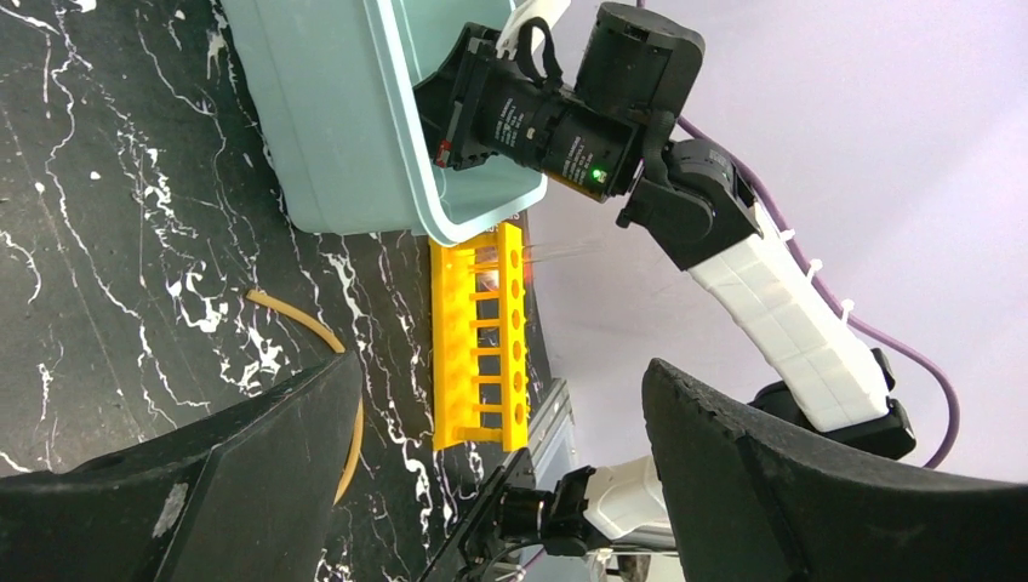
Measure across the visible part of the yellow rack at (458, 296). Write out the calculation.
Physical size ≈ 9.9 cm
Edge pixels: (433, 337), (524, 336)
Size in the image = √((524 - 433)² + (337 - 336)²) = 91 px
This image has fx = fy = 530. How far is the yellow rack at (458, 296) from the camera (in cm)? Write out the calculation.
Depth = focal length × physical size / size in the image = 530 × 9.9 / 91 = 57.7 cm
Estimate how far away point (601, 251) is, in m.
0.80
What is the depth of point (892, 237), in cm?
65.6
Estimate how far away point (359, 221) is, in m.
0.36
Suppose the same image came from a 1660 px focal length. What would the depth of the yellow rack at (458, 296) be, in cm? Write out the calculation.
Depth = focal length × physical size / size in the image = 1660 × 9.9 / 91 = 180.6 cm
